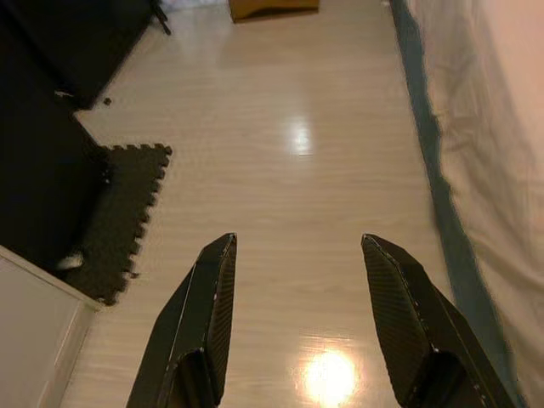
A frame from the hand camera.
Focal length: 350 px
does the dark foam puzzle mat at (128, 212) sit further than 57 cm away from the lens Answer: yes
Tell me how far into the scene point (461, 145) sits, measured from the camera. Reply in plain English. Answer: The distance from the camera to point (461, 145) is 65.2 cm.
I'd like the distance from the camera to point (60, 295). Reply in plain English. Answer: Point (60, 295) is at a depth of 79.7 cm.
